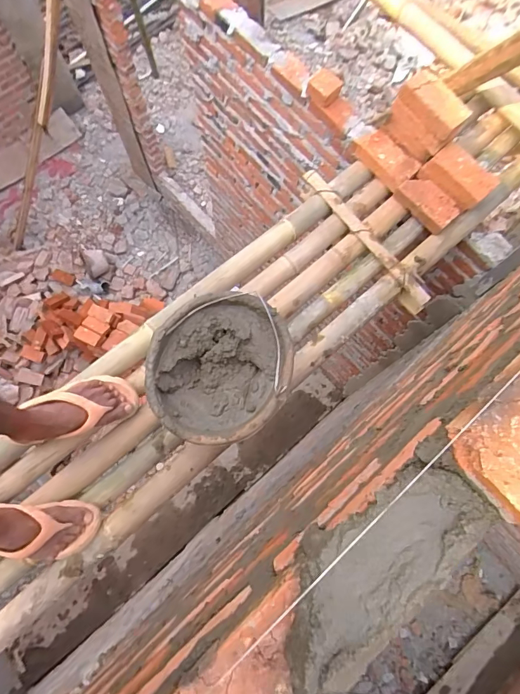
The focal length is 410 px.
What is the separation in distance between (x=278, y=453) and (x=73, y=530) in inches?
77.77

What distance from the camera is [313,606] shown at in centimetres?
29.1

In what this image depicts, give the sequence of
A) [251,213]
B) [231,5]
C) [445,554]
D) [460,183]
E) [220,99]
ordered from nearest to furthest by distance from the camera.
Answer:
1. [445,554]
2. [460,183]
3. [231,5]
4. [220,99]
5. [251,213]

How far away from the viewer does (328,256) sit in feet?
3.391

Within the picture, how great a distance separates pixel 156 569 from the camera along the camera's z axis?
2.543m

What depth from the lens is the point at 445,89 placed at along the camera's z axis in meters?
0.965

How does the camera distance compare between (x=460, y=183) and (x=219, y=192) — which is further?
(x=219, y=192)

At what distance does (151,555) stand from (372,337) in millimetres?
1938

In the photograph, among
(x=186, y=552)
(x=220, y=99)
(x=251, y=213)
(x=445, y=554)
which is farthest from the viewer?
(x=186, y=552)

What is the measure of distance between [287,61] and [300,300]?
84.8cm

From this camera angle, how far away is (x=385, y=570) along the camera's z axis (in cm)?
30.0

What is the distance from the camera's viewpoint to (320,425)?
2.737 meters

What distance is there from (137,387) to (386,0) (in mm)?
1394

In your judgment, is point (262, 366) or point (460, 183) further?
point (460, 183)

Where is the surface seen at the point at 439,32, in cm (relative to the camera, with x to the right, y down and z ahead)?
(54.7, -96.0, 125.0)

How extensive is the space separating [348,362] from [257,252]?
1.478m

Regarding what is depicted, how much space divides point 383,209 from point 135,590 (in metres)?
2.551

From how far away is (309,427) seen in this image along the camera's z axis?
2.777m

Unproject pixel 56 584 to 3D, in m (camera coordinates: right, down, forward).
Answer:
(-0.407, 0.474, 0.817)

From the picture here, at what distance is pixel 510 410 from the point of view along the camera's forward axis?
0.982 ft

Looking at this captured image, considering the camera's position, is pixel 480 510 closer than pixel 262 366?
Yes

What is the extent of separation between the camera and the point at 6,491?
2.856 ft

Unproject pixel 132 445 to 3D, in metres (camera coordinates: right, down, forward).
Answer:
(-0.282, 0.218, 0.904)
